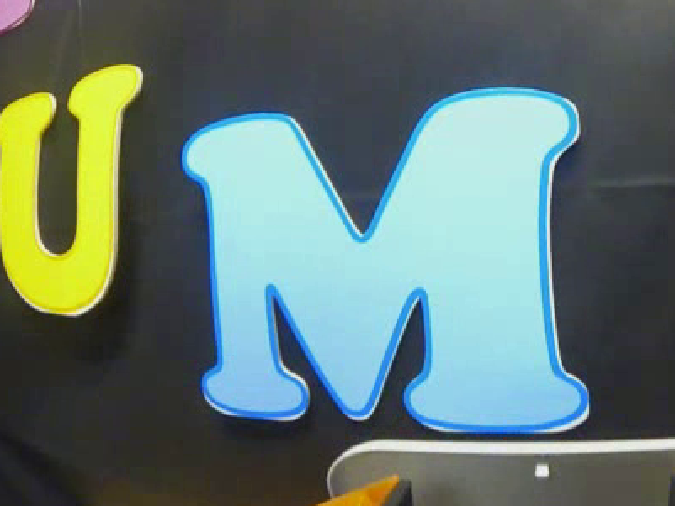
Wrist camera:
Distance of the spot at (128, 216) from the lens? Measure in cm. A rough figure will do.
Answer:
52 cm
Is the spot at (179, 17) less than 100 cm out from the lens? True or false?
Answer:
True
Which has more distance from the camera: the spot at (497, 41) or the spot at (160, 17)?
Answer:
The spot at (160, 17)
Please report the distance between the lens and the spot at (398, 342). Measure in cm. A rough figure will do.
Answer:
40 cm
